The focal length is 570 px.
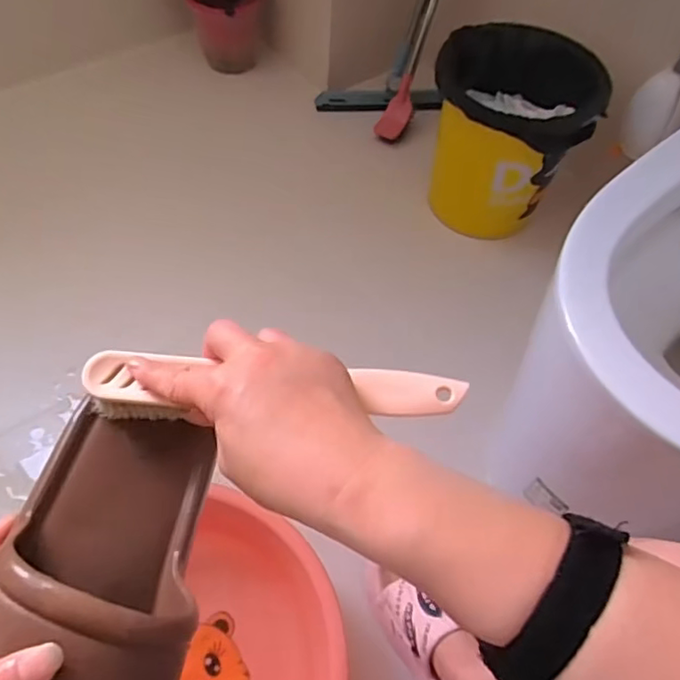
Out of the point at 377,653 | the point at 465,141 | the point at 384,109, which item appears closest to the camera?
the point at 377,653

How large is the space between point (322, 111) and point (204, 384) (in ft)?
3.789

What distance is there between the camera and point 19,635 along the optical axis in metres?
0.259

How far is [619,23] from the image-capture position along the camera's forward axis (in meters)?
1.038

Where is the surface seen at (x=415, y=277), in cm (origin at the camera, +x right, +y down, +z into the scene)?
(14.4, -12.0, 109.7)

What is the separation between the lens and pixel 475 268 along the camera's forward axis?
1043 mm

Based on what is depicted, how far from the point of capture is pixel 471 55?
1039mm

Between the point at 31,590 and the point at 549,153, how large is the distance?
3.064 feet

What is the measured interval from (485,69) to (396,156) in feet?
0.818

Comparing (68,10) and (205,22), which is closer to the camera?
(205,22)

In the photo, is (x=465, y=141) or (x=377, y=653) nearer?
(x=377, y=653)

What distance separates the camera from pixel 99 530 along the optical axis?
1.103 feet

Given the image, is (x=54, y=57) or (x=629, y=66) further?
(x=54, y=57)

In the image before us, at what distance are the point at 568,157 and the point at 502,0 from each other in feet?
1.169

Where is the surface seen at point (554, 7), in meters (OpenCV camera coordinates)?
(0.421, -0.651, 1.122)

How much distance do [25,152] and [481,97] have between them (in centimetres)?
98.9

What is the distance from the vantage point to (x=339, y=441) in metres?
0.268

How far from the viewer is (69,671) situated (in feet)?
0.845

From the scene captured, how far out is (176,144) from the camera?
4.277 ft

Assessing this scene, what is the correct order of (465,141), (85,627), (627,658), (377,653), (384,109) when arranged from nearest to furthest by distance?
(627,658) → (85,627) → (377,653) → (465,141) → (384,109)

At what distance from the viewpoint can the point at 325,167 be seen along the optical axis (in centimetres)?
124.6

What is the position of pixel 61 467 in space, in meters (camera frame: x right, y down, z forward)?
(-0.165, 0.076, 0.340)
